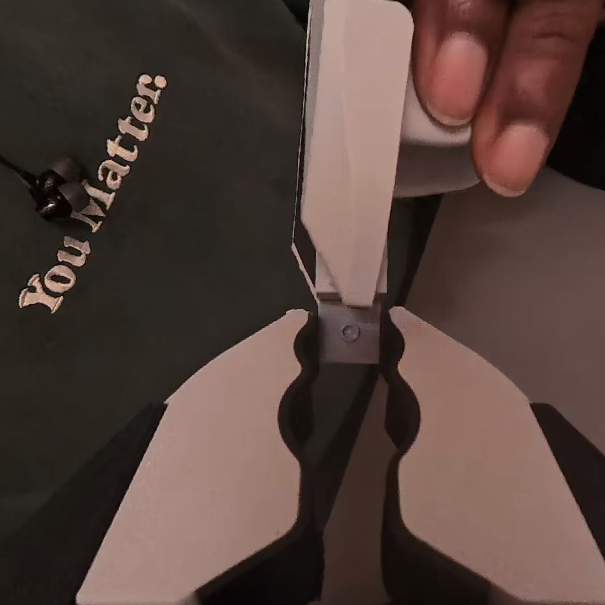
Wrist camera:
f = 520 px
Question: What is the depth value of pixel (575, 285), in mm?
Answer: Approx. 255 mm

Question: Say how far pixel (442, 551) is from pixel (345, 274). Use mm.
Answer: Approx. 57 mm

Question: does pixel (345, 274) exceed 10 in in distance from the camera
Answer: No

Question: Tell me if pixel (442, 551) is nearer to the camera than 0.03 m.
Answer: No

